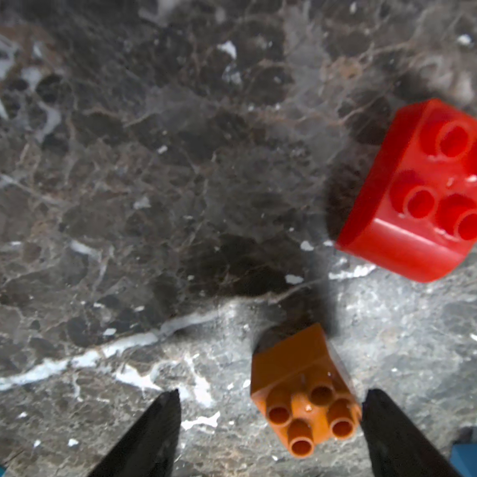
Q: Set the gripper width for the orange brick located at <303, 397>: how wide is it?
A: 3.1 centimeters
